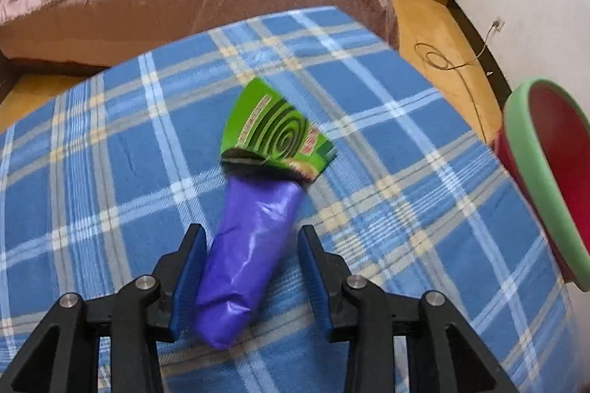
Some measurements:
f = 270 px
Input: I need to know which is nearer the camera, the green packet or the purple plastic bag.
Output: The purple plastic bag
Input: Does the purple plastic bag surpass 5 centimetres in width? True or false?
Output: False
